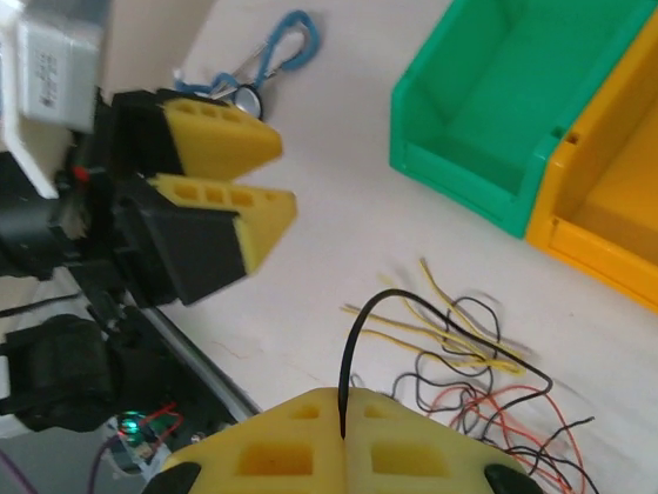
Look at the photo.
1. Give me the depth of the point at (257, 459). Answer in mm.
The camera is 73 mm from the point at (257, 459).
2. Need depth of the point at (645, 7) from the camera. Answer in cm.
Roughly 24.8 cm from the viewpoint.
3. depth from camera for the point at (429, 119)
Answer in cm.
About 35.3 cm from the camera.
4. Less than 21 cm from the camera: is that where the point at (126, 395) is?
No.
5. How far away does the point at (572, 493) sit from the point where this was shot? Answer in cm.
Approximately 27.8 cm.
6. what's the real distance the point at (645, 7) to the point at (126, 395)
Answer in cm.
I'd say 47.3 cm.
